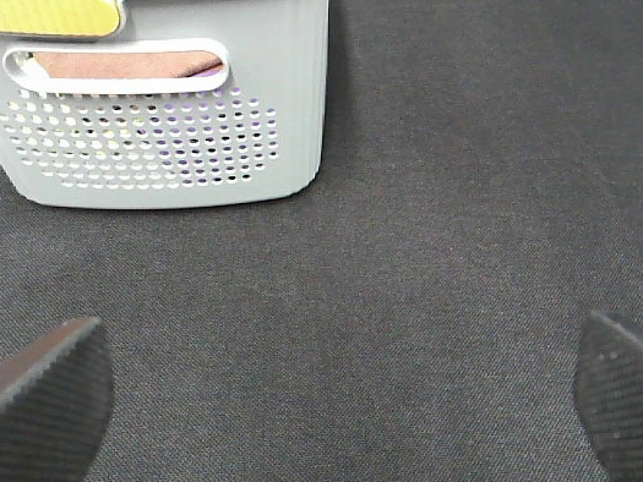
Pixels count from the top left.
Along the optical axis, what's the offset from pixel column 632, row 372 to pixel column 394, row 340?
approx. 28.2cm
How far does pixel column 603, row 111 sit from pixel column 443, row 340?
approx. 26.5cm
Compute the depth of pixel column 513, row 341 in camera coordinates.
approx. 38.2cm
Am I right that pixel column 603, row 111 is closer to the camera than pixel column 148, row 437, or not?
no
What's the depth to pixel column 443, row 340?
approx. 38.2cm
